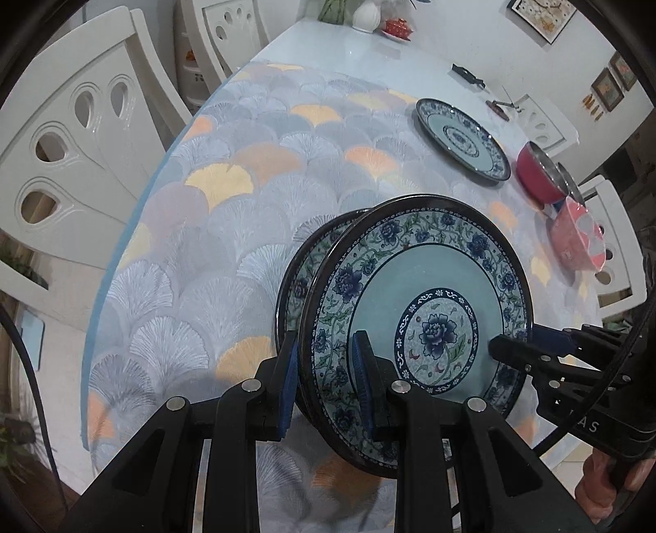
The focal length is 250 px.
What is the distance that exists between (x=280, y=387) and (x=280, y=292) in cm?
6.8

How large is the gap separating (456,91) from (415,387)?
0.707 meters

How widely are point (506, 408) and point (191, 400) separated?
21.4 cm

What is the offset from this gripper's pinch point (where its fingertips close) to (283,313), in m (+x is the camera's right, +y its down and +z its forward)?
(-0.023, -0.012, 0.007)

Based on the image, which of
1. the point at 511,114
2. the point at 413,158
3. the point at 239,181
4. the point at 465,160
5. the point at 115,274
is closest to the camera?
the point at 115,274

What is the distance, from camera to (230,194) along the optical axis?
0.583 ft

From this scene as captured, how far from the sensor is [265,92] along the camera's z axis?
0.241 metres

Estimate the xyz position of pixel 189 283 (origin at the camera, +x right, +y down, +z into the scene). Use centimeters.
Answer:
(-8.9, 0.7, 14.7)

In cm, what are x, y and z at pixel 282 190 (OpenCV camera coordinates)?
(-3.4, -6.6, 19.0)

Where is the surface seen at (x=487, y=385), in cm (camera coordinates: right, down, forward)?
(11.8, 8.2, 14.1)

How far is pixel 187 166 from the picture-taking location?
17.7 cm

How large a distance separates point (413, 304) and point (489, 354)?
0.077 metres

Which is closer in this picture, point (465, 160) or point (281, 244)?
point (281, 244)

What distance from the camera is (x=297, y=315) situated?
139mm

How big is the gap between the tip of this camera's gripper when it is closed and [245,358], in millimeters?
52

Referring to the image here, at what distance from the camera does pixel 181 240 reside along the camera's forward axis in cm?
15.6

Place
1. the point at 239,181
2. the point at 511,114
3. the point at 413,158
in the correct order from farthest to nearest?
the point at 511,114
the point at 413,158
the point at 239,181

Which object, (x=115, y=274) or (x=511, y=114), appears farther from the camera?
(x=511, y=114)

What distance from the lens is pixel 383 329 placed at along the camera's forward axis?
0.135 metres

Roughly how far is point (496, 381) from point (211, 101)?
0.380 metres

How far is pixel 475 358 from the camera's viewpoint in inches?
5.64

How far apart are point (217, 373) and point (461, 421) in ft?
0.427

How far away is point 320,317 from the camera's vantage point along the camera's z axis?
0.121 meters

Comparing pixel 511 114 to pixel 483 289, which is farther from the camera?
pixel 511 114

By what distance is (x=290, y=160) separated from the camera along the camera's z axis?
8.03 inches

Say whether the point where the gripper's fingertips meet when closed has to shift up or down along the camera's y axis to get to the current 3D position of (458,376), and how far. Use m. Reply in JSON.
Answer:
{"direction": "down", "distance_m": 0.034}

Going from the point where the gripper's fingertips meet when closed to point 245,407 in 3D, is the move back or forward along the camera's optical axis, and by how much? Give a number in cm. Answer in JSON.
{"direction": "back", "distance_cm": 6.4}
